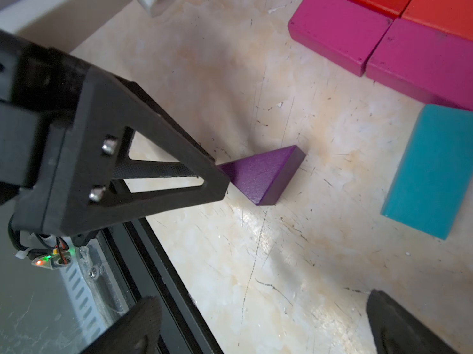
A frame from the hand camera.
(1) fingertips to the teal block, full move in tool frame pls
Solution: 8.8 cm right, 4.2 cm up, 3.8 cm forward.
